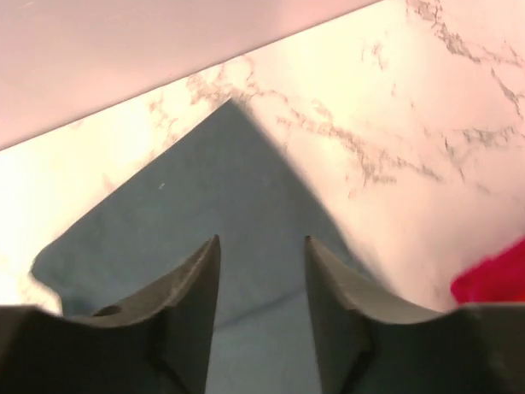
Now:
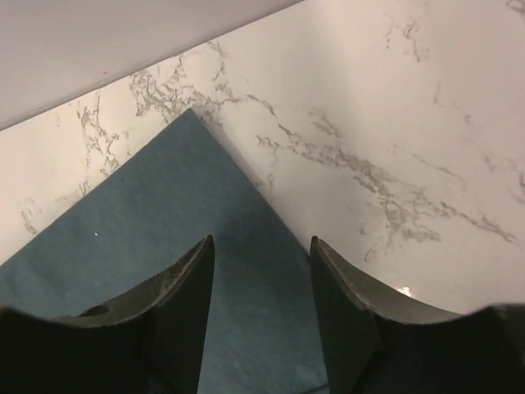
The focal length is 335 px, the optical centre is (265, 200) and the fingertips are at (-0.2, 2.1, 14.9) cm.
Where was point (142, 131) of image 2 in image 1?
[195, 114]
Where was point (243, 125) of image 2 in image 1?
[267, 109]
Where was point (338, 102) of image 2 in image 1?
[330, 94]
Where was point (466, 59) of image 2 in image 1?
[411, 68]
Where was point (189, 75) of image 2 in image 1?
[229, 77]
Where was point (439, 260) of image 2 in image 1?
[396, 195]
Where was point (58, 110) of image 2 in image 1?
[132, 101]
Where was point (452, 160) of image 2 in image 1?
[403, 130]
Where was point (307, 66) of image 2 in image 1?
[310, 71]
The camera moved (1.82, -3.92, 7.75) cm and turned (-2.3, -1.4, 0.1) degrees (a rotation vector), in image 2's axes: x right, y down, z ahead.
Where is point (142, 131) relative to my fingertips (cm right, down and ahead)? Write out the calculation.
In image 1: (195, 114)
Lens distortion: small
Corrected for the turn = (195, 114) rotated by (2.3, 1.4, -0.1) degrees = (203, 100)
Disparity in x = 203 - 142 = 61 px
Pixels from centre = 203 - 265 = -62 px
Depth = (focal length × move right - pixels from centre × move ahead) / disparity = (335 × 1.82 - (-62) × 7.75) / 61 = (609.7 - (-480.5)) / 61 = 1090.2 / 61 = 17.9 cm
Right of the camera = (x - centre x) × depth / focal length = (142 - 265) × 17.9 / 335 = -6.6 cm
Down from the camera = (y - centre y) × depth / focal length = (131 - 200) × 17.9 / 335 = -3.7 cm
Offset = (right, down, depth) - fingertips = (-6.6, -3.7, 17.9) - (-0.2, 2.1, 14.9) = (-6.4, -5.8, 3.0) cm
Between the fingers? no
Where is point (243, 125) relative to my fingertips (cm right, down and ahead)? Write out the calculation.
In image 1: (267, 109)
Lens distortion: small
Corrected for the turn = (267, 109) rotated by (2.3, 1.4, -0.1) degrees = (275, 94)
Disparity in x = 275 - 243 = 32 px
Pixels from centre = 275 - 265 = 10 px
Depth = (focal length × move right - pixels from centre × move ahead) / disparity = (335 × 1.82 - 10 × 7.75) / 32 = (609.7 - 77.5) / 32 = 532.2 / 32 = 16.6 cm
Right of the camera = (x - centre x) × depth / focal length = (243 - 265) × 16.6 / 335 = -1.1 cm
Down from the camera = (y - centre y) × depth / focal length = (125 - 200) × 16.6 / 335 = -3.7 cm
Offset = (right, down, depth) - fingertips = (-1.1, -3.7, 16.6) - (-0.2, 2.1, 14.9) = (-0.9, -5.8, 1.7) cm
Between the fingers? no
